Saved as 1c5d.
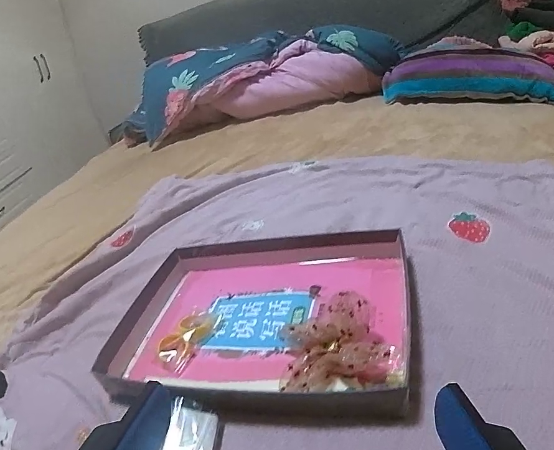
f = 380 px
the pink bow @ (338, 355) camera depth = 29.7 centimeters
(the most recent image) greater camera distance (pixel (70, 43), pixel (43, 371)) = pixel (70, 43)
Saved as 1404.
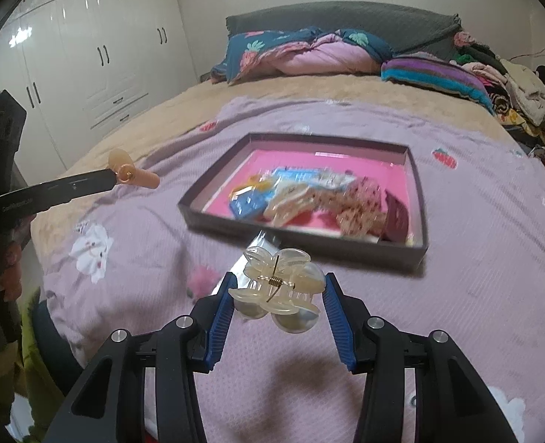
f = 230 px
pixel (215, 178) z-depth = 35.6 centimeters
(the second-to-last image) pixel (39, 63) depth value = 218.2 centimeters
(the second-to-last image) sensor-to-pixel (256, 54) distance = 132.3 centimeters
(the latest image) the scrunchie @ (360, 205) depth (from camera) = 25.2 centimeters
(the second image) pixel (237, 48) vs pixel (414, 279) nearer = pixel (414, 279)
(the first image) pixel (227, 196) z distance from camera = 69.6 centimeters
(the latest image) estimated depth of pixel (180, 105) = 101.9 centimeters
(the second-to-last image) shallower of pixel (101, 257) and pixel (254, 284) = pixel (254, 284)
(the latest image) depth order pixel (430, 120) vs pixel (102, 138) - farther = pixel (102, 138)
